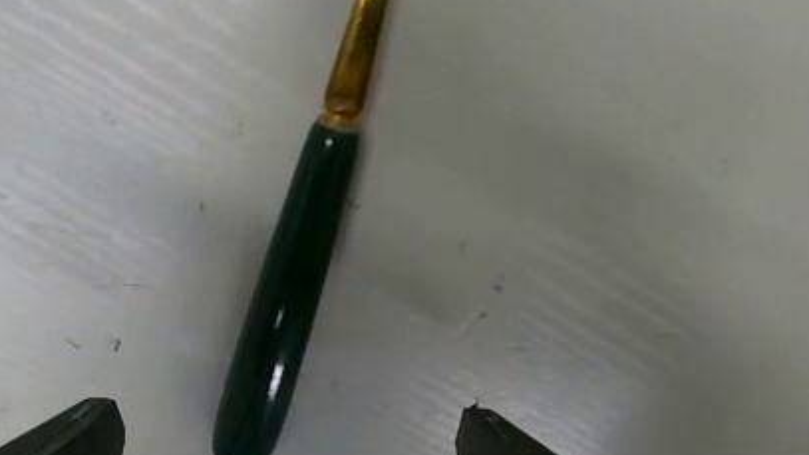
What forward advance puts the fingertips level with the teal-handled utensil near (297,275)?
1.1 inches
Does the hand's line of travel pass the teal-handled utensil at a distance of 1 inch or less?
Yes
